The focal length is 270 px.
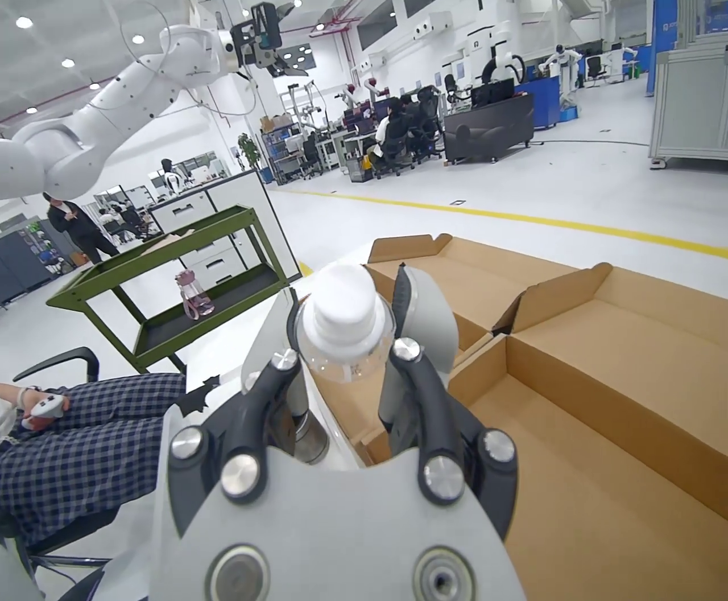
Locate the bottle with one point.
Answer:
[344,336]

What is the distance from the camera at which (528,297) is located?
319 millimetres

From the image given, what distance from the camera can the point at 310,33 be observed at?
19.857 feet

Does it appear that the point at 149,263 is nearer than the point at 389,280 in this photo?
No

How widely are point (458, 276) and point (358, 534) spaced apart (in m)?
0.51

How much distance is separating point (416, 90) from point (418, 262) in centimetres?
495.1

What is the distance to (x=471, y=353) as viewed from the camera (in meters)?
0.32

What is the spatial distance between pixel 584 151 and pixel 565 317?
12.308 feet

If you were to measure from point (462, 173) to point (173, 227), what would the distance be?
10.632 feet

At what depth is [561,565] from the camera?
7.63 inches

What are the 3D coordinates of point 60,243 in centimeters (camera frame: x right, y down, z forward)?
(-528.4, -82.2, 454.6)

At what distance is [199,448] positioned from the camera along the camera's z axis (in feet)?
0.22

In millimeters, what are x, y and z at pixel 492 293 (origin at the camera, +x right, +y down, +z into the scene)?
(226, 6, 439)

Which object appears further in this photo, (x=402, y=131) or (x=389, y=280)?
(x=402, y=131)

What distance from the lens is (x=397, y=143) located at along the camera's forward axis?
4272 millimetres

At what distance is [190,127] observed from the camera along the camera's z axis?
19.388ft

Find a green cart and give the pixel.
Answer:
(171, 267)

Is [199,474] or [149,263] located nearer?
[199,474]

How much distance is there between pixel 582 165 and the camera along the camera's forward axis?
249.5 cm
